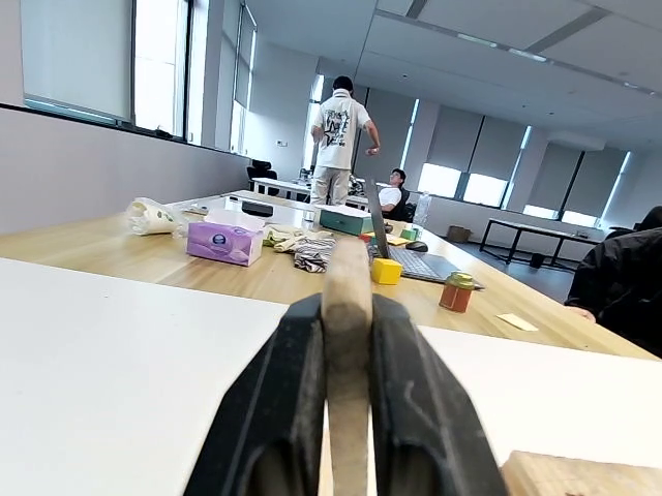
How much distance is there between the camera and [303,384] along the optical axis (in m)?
0.062

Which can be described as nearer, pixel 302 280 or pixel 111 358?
pixel 111 358

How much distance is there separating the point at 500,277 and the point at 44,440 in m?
0.978

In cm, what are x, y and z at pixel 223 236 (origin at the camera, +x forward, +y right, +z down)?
(58.7, -22.0, -6.8)

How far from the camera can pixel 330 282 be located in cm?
8.4

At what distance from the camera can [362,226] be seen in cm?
113.5

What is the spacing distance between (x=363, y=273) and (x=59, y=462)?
22.3 centimetres

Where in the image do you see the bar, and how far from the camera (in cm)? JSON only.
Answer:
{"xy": [348, 311], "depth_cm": 7.7}

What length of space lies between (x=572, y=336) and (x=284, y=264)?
0.565m

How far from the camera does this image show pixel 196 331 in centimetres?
32.9

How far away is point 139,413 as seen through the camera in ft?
0.731

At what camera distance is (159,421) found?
8.68 inches

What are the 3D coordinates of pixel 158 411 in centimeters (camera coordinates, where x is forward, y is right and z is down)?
(22.8, -13.2, 10.1)

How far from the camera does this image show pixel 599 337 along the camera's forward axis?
0.602 m

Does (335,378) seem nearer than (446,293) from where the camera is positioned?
Yes

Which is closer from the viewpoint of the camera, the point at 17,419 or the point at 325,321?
the point at 325,321

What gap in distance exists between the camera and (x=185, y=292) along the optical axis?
40.0 centimetres

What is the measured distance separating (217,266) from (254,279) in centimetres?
8.1
